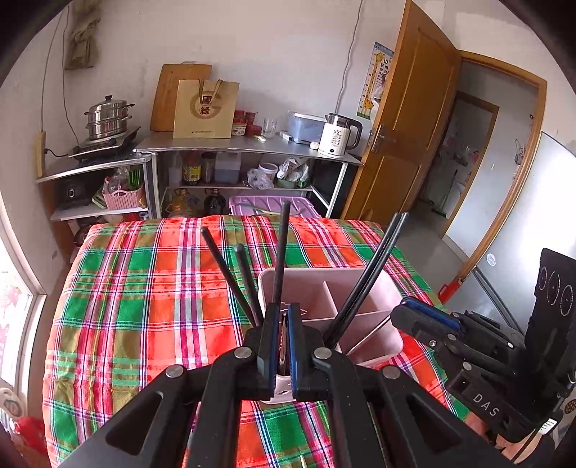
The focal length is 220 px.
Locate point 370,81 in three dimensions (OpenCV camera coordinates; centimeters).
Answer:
(64.0, -128.9, 120.5)

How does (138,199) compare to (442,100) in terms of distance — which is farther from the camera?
(442,100)

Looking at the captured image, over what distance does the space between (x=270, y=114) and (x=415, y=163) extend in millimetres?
1118

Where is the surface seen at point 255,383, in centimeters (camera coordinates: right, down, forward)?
(-1.0, 4.6, 6.7)

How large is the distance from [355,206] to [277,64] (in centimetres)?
108.7

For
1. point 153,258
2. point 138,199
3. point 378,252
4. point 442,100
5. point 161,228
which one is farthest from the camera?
point 442,100

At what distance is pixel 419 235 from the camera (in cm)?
233.5

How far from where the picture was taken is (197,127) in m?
0.933

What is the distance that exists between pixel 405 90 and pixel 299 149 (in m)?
0.781

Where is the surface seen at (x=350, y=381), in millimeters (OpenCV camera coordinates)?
(22, 44, 63)

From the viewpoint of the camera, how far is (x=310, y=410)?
0.224 m

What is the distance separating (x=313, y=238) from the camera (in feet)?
1.637

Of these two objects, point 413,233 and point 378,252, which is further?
point 413,233

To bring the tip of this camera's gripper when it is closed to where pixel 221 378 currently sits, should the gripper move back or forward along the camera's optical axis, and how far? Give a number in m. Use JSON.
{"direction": "back", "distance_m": 0.066}

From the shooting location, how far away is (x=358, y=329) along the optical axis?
223mm

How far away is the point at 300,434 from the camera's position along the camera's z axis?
0.644 ft

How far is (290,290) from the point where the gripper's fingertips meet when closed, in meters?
0.095

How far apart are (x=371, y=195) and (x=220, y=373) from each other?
1534 millimetres

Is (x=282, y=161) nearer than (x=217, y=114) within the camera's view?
No

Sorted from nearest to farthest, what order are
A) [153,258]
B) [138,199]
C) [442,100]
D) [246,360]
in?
[246,360], [153,258], [138,199], [442,100]

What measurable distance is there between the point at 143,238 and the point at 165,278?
12.6cm

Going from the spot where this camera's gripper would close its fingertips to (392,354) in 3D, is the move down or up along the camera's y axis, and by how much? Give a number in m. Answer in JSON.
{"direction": "down", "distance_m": 0.071}

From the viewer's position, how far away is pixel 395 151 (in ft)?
3.979

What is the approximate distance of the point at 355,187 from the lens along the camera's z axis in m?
1.298

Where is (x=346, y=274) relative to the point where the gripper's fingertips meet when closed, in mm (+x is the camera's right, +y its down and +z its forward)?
(67, -10, 104)

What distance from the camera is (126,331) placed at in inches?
9.38

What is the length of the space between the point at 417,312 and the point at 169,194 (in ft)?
4.644
